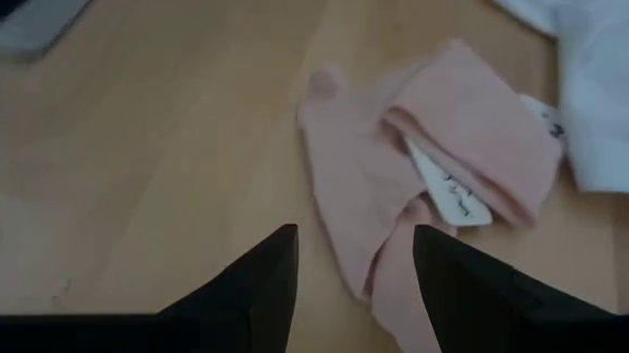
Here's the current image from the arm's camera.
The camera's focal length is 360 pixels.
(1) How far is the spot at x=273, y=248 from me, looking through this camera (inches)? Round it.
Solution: around 3 inches
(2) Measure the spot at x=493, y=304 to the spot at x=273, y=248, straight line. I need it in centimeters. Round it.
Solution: around 5 centimeters
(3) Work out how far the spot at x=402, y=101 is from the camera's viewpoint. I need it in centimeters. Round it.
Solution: around 16 centimeters
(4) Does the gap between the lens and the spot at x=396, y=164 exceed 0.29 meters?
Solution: no
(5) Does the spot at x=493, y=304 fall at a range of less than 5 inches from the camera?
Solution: yes
